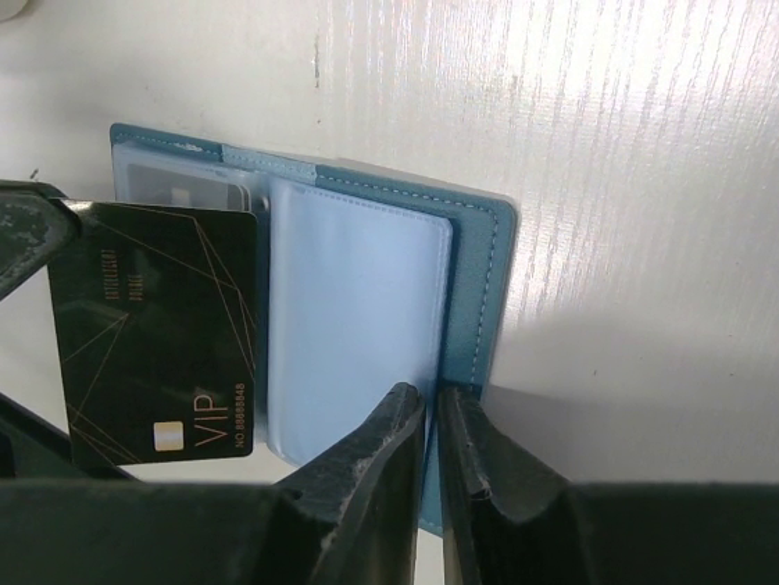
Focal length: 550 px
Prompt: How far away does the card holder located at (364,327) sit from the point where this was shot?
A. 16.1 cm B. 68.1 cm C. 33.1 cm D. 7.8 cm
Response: A

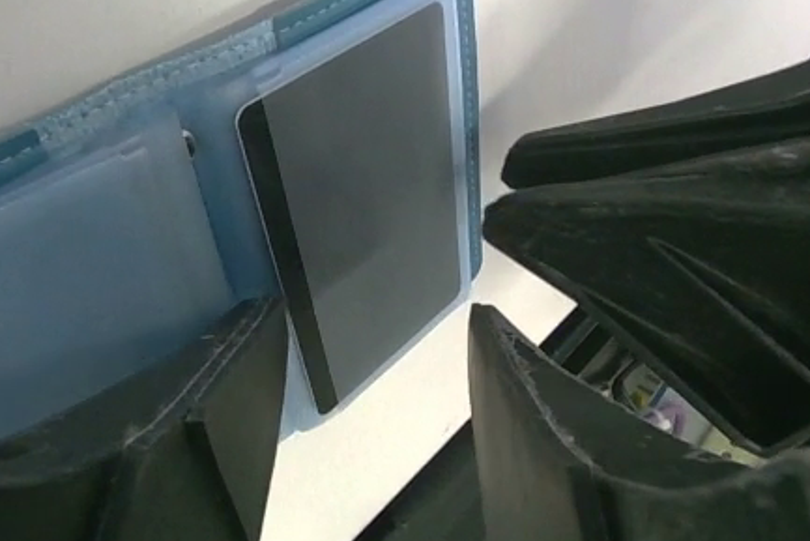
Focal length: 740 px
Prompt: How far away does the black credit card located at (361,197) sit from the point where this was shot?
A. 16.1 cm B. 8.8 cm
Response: A

